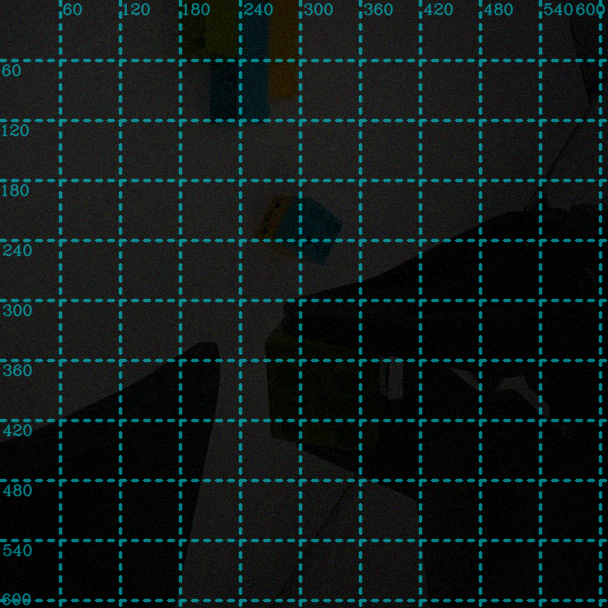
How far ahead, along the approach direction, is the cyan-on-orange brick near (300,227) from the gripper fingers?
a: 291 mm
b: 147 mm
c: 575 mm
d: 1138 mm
b
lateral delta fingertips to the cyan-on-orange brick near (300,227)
left 11 mm
